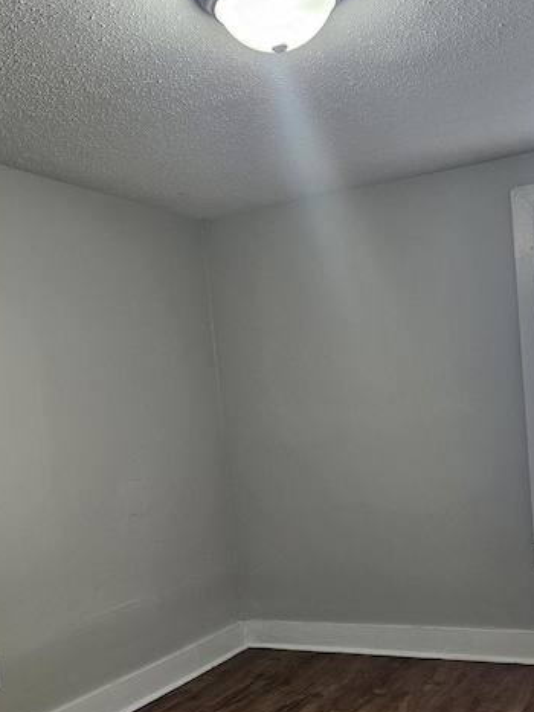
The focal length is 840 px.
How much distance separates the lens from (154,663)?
3946 millimetres

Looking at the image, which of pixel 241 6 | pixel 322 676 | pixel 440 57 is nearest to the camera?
pixel 241 6

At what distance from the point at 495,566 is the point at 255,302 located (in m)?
1.89

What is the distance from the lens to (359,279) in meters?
4.45

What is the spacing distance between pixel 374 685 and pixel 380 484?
3.42ft

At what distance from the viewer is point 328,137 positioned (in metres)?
3.62

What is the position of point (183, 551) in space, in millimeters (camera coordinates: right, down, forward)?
(-433, 1015, 4297)

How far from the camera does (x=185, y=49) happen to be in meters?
2.68

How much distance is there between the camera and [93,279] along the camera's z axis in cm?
398

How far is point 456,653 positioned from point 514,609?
1.25ft

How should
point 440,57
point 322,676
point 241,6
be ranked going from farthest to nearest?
point 322,676
point 440,57
point 241,6

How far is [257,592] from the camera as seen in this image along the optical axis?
4652 mm

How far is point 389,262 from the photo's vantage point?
4.37 m

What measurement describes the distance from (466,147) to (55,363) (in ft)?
6.73

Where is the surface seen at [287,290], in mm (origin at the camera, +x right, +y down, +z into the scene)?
(111, -341, 4614)

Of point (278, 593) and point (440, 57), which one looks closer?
point (440, 57)

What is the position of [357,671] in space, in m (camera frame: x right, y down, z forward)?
(0.45, 1.56, 4.01)

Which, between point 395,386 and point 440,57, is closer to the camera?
point 440,57

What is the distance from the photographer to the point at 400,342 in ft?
14.2

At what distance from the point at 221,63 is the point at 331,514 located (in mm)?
2479

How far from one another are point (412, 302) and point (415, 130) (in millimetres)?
960

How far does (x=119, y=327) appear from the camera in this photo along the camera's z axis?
409 cm
